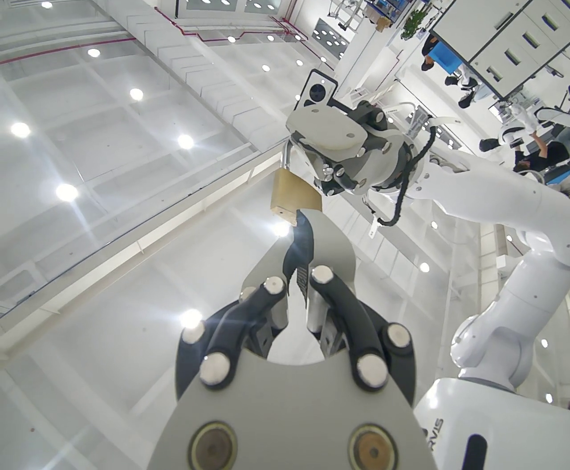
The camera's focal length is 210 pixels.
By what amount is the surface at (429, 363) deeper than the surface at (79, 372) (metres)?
1.42 m.
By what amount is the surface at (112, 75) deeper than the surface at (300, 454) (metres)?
2.66 m.
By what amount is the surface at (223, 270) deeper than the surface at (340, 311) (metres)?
2.46 m.
